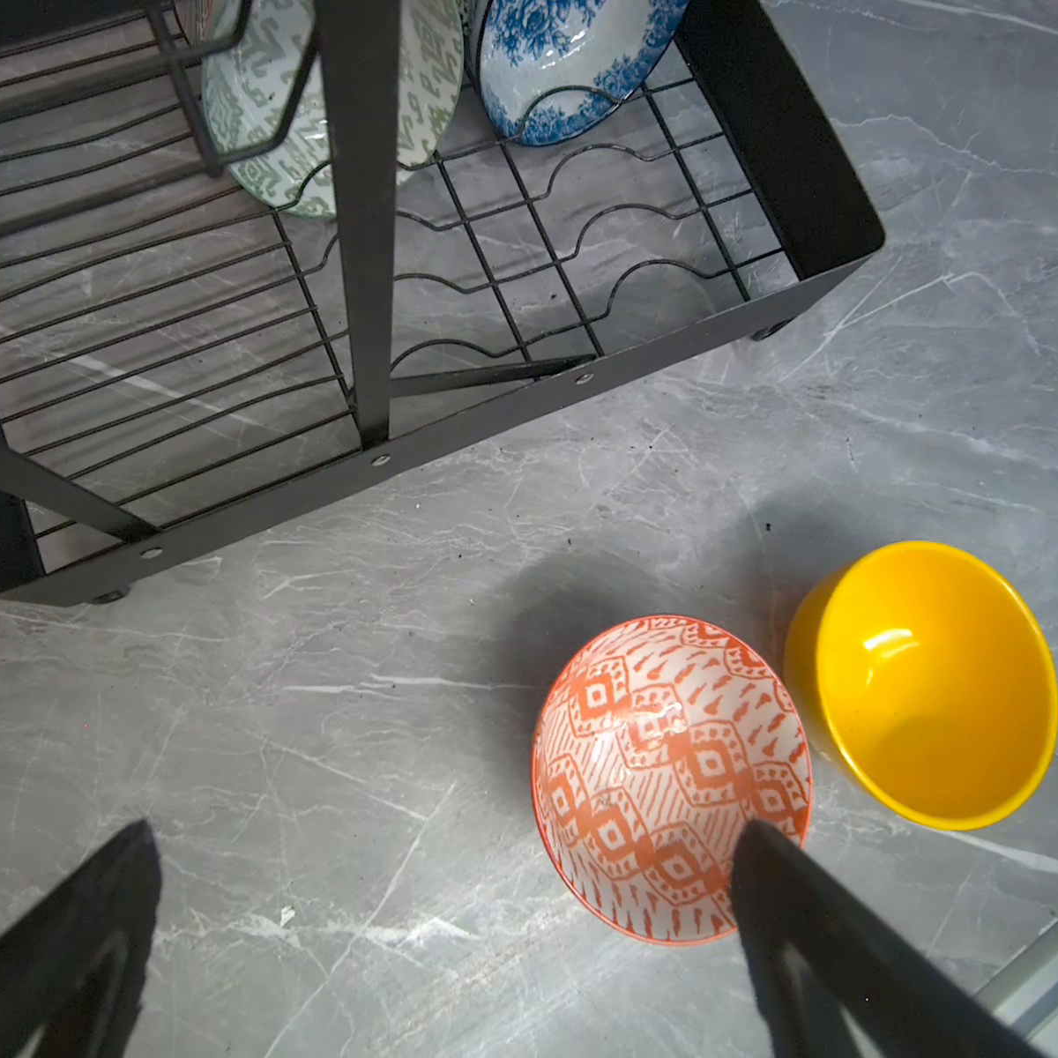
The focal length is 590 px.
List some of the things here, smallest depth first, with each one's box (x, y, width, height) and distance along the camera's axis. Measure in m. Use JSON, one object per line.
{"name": "green patterned plate", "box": [203, 0, 261, 219], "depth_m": 0.276}
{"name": "orange patterned bowl", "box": [532, 615, 280, 330], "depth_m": 0.282}
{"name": "blue floral bowl", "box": [472, 0, 216, 145], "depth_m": 0.328}

